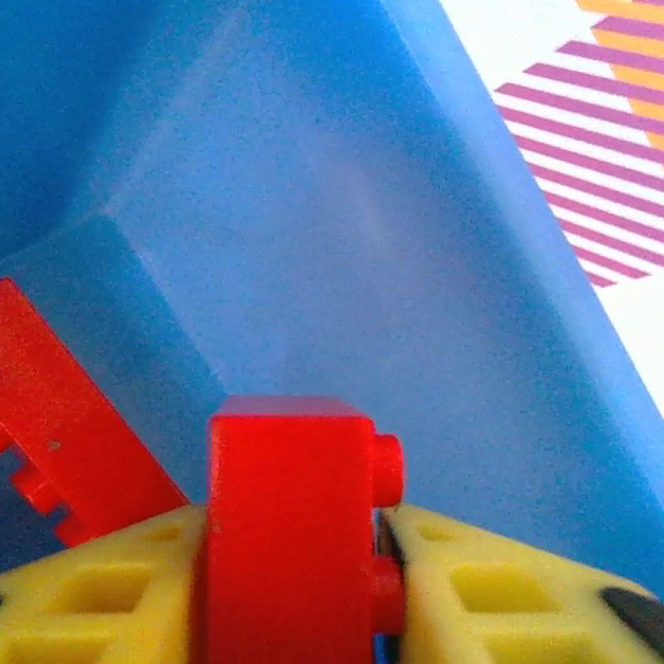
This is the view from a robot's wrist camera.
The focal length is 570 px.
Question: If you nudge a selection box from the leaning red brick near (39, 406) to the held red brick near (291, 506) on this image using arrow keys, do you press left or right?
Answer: right

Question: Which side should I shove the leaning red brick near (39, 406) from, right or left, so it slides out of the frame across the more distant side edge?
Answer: left

